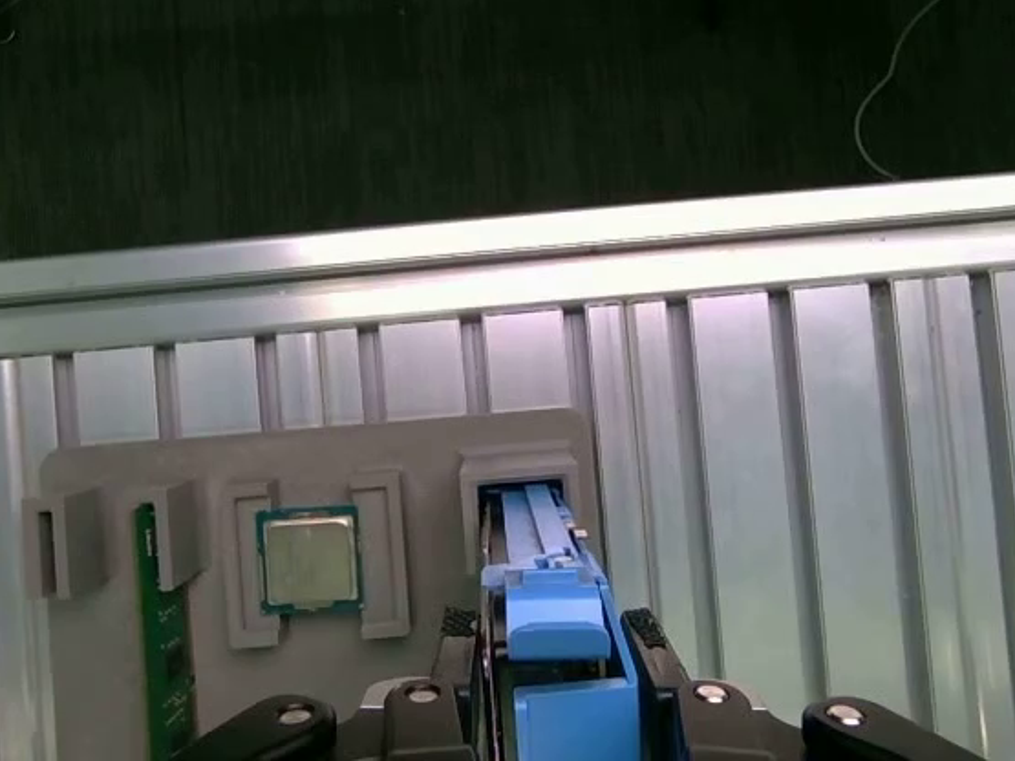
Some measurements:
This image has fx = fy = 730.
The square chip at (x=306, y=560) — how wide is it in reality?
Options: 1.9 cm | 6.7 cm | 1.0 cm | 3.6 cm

3.6 cm

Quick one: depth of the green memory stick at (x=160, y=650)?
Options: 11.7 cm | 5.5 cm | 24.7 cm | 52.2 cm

24.7 cm

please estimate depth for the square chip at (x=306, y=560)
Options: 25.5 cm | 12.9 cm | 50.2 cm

25.5 cm

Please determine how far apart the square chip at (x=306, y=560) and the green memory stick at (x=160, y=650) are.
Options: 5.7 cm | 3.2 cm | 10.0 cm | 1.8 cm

5.7 cm

